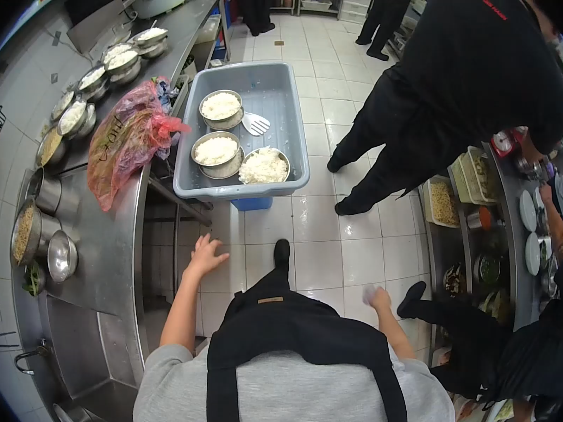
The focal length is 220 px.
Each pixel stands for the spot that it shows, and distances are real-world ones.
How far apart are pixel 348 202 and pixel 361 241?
0.971 ft

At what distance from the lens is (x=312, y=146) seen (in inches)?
59.07

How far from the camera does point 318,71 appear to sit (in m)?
1.731

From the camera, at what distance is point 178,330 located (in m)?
0.334

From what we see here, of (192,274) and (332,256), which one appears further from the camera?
(332,256)

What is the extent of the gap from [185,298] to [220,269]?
87.3 cm

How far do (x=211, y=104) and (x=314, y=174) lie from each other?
2.884ft

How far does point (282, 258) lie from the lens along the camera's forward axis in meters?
1.203

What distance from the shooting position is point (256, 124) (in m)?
0.860

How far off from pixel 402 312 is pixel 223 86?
165.9cm

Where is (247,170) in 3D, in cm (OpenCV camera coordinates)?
(-11.2, -13.3, 70.0)

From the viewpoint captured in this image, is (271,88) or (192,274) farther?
(271,88)

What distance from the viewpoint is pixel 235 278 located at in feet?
4.014

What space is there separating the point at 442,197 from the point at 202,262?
1413mm

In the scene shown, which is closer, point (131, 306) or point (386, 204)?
point (131, 306)

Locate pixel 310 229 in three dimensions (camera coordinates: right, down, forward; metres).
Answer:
(0.177, 0.109, 1.308)

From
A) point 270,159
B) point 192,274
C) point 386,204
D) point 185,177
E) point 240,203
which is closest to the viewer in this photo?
point 192,274

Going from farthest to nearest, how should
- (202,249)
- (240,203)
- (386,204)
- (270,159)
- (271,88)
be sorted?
(386,204) → (240,203) → (271,88) → (270,159) → (202,249)

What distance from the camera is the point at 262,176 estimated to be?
2.312 ft

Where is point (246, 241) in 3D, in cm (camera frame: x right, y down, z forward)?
(-20.8, 18.0, 127.8)

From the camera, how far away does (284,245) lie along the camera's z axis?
126.0cm

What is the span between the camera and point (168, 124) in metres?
0.525

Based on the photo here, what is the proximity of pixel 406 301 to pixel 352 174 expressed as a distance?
3.099ft
